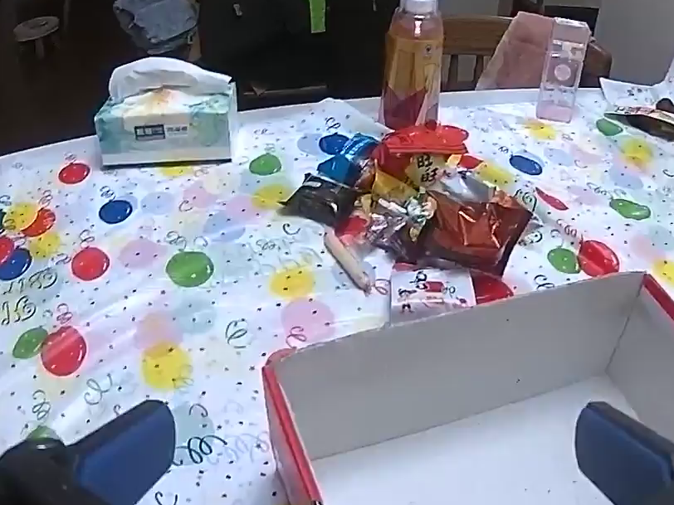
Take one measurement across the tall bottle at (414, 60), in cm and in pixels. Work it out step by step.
Real span ≈ 6.6 cm
Edges: (386, 58), (442, 62)
Span in the image = √((442 − 386)² + (62 − 58)²) = 56 px
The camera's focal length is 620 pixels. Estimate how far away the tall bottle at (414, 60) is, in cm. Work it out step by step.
Depth = focal length × real span ÷ span in the image = 620 × 6.6 ÷ 56 = 73.1 cm
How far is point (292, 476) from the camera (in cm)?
31.0
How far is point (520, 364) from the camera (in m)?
0.43
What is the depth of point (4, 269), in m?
0.53
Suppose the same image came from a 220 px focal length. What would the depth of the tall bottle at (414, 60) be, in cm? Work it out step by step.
Depth = focal length × real span ÷ span in the image = 220 × 6.6 ÷ 56 = 25.9 cm
